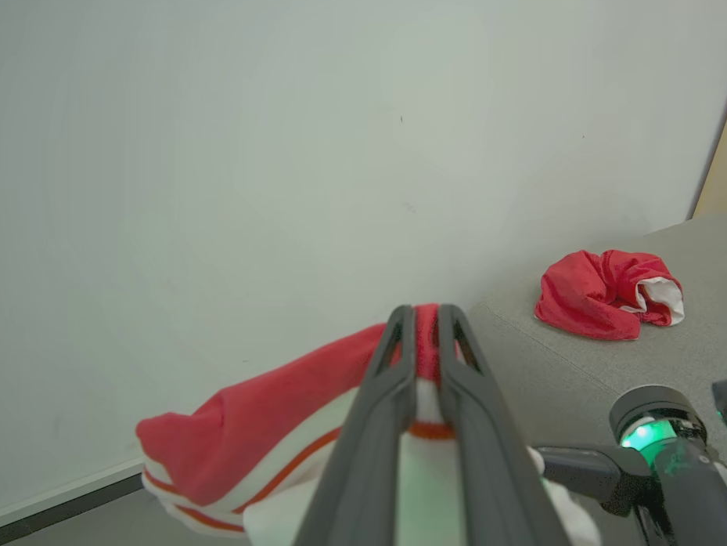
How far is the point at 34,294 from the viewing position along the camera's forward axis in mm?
543

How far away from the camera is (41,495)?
2.087 ft

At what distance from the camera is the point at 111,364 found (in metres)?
0.62

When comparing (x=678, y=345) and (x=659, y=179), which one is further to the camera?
(x=659, y=179)

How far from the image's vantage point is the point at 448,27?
26.12 inches

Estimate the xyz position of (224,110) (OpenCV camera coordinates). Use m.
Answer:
(-0.192, -0.227, 0.565)

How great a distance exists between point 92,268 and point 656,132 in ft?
4.72

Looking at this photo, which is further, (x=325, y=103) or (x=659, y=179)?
(x=659, y=179)

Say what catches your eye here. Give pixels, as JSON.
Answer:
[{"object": "fabric", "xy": [268, 411]}]

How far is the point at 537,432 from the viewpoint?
516mm

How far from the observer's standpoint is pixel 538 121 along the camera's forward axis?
835 mm

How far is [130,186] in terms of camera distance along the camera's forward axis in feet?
1.80

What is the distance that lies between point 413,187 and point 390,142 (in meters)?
0.10

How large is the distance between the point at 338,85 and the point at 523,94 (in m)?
0.42

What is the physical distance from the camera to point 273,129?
0.60 m

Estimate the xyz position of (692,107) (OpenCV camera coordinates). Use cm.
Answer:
(109.1, -55.8, 111.5)

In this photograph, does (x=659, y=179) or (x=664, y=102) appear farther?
(x=659, y=179)

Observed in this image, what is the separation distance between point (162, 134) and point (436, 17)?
18.74 inches
